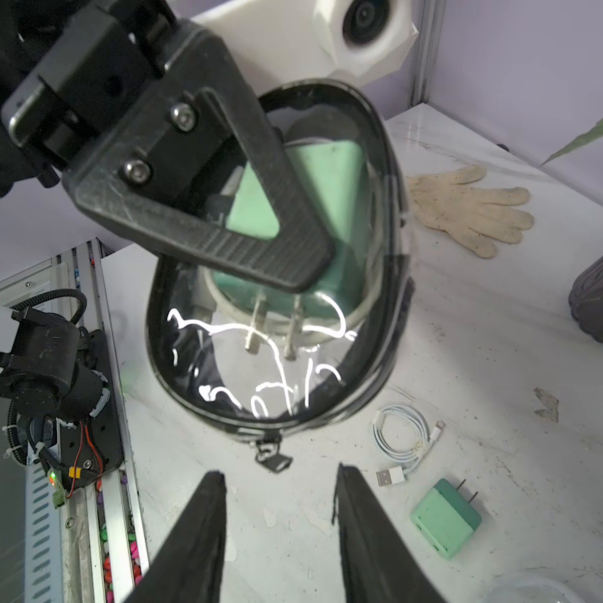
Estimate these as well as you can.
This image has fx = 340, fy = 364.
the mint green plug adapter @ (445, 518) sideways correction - Right 14.7 centimetres
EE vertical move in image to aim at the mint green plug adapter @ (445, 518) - Down
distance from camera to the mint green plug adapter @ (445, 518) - 29.6 centimetres
